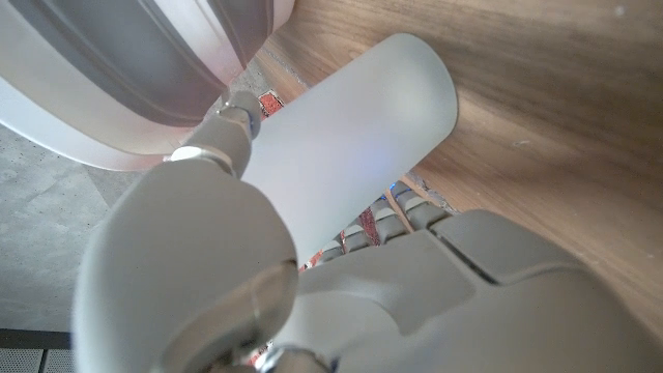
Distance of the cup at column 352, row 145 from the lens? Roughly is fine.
11 cm
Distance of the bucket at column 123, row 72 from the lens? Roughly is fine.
14 cm
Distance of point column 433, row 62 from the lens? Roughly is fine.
12 cm
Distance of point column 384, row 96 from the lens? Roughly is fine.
12 cm
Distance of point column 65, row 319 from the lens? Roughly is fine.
114 cm
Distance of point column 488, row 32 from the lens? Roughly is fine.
9 cm
